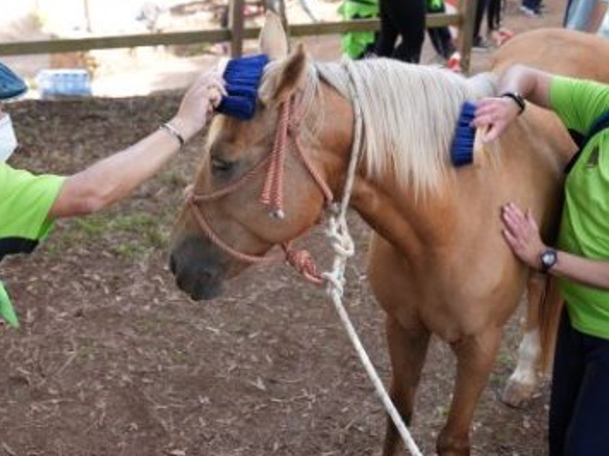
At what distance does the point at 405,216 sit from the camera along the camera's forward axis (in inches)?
106

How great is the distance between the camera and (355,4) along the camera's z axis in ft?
29.5

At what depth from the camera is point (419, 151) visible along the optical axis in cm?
257

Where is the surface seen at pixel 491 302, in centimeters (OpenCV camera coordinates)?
(59, 23, 290)

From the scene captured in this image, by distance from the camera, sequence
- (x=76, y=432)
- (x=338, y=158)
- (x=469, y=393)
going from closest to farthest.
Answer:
(x=338, y=158), (x=469, y=393), (x=76, y=432)

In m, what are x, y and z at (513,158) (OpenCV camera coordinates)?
(0.67, -0.22, 2.94)

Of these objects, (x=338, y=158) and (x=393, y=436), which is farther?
(x=393, y=436)

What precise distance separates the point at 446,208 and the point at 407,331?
28.7 inches

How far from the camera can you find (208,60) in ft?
40.4

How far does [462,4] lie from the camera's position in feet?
31.2

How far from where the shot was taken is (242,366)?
4.52 metres

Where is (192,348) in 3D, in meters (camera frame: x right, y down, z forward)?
(-0.56, 0.61, 4.63)

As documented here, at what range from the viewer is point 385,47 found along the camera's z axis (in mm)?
8048

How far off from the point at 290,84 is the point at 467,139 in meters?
0.61

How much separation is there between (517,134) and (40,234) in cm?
161

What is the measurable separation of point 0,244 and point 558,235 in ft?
5.87

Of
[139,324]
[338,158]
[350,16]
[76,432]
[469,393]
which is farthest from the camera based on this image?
[350,16]

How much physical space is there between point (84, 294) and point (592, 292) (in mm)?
3121

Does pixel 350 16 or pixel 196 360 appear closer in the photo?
pixel 196 360

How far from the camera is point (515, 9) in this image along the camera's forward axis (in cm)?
1306

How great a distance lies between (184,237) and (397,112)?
27.3 inches

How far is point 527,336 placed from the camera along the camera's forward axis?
439cm

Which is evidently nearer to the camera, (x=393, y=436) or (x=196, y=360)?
(x=393, y=436)
